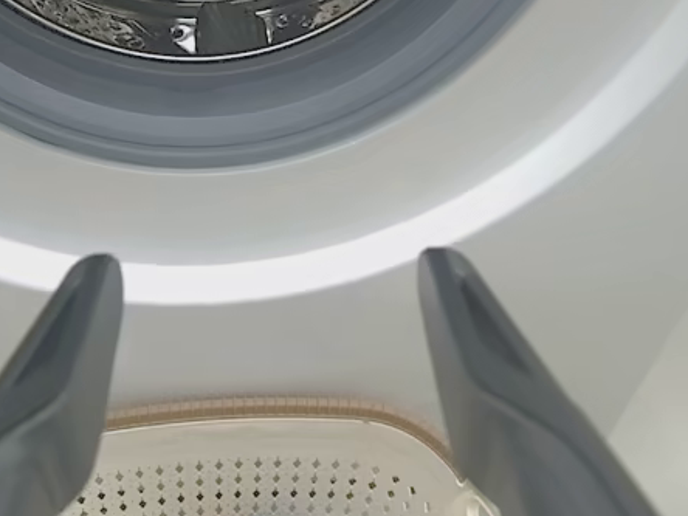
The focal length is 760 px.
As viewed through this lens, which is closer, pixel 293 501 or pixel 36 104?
pixel 36 104

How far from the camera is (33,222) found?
1.209 feet

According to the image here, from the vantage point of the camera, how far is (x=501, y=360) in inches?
3.58

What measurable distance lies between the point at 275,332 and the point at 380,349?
0.213ft

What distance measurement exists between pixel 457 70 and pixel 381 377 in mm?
195

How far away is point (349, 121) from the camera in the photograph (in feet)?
1.204

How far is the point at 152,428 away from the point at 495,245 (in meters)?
0.220

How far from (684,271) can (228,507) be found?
309 millimetres

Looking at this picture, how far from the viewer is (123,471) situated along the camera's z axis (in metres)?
0.458

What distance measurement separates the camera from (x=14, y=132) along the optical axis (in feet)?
1.099

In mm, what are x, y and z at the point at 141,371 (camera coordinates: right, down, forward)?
(-115, 65, 429)

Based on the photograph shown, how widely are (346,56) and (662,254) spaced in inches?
8.23

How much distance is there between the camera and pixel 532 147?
39.0 centimetres

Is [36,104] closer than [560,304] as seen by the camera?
Yes

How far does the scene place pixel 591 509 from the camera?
0.247 feet

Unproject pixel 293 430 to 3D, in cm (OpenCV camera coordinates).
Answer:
(-3.1, 10.3, 46.6)

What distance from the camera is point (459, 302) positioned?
99mm

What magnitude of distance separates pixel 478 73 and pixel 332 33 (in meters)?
0.072

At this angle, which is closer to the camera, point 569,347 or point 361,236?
point 361,236

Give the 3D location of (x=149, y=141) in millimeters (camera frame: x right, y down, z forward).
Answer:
(-92, -54, 349)

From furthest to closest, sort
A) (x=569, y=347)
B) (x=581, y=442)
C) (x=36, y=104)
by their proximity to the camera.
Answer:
1. (x=569, y=347)
2. (x=36, y=104)
3. (x=581, y=442)

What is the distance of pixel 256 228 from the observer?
0.398 meters

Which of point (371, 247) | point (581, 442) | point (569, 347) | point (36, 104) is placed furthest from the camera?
point (569, 347)
